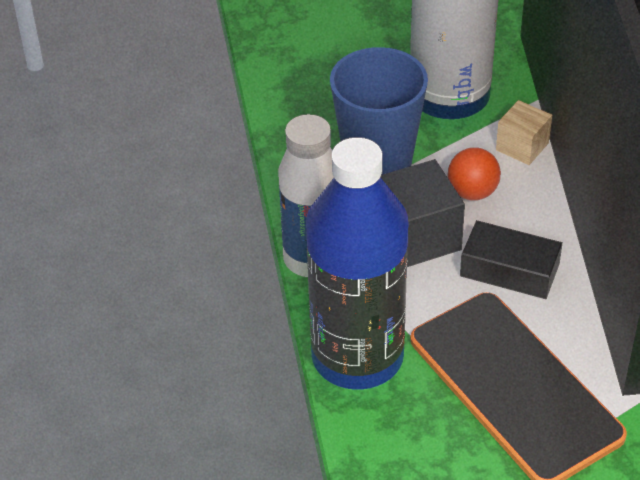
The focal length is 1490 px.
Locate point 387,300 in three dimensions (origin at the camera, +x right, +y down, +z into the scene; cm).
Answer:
(4.3, 3.9, 94.7)

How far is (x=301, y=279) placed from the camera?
107.4 centimetres

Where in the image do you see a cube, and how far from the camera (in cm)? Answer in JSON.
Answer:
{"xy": [428, 210], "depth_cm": 104.8}

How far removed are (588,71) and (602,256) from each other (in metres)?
0.13

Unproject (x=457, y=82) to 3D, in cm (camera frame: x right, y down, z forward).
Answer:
(10.7, -12.3, 115.8)

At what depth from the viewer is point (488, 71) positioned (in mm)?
1170

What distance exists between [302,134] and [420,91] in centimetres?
12.0

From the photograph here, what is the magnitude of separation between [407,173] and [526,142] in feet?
0.38

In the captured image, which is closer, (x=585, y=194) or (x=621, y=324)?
(x=621, y=324)

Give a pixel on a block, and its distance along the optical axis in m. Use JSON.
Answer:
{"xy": [511, 259], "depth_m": 1.048}

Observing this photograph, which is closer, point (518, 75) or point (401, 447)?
point (401, 447)

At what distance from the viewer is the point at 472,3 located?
1104mm

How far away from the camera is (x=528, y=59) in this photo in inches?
48.31

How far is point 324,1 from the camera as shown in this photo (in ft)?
4.24

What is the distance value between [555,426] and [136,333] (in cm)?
129.4

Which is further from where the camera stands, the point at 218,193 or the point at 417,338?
the point at 218,193

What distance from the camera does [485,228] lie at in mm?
1069

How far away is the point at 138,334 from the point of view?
2.19 meters

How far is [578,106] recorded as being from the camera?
105.8 cm
